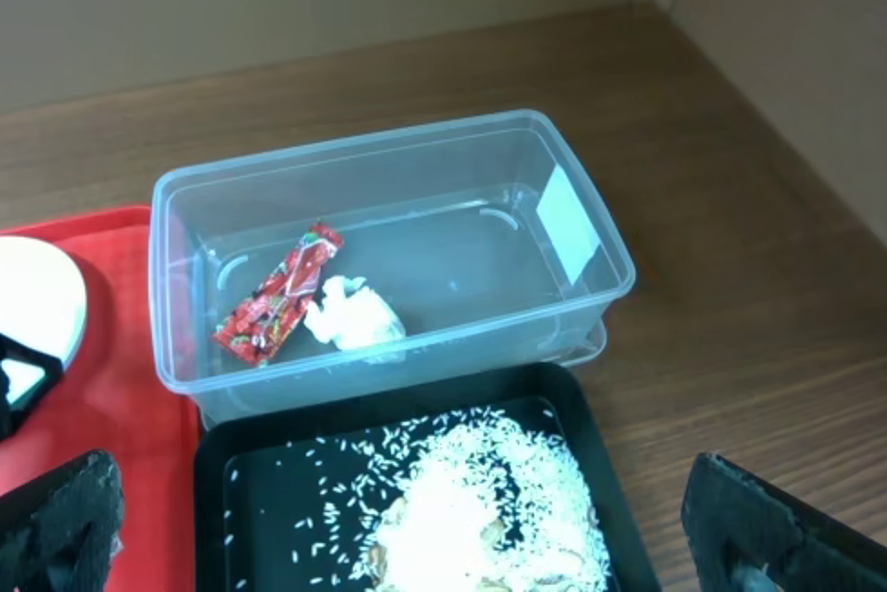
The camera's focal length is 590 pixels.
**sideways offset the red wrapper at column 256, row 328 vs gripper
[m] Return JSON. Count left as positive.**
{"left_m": 0.116}

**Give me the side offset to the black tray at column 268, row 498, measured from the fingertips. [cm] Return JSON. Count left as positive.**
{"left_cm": 9.3}

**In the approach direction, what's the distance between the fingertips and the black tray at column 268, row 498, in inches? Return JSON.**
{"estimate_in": 8.9}

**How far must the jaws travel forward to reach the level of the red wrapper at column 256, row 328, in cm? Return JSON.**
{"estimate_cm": 32.3}

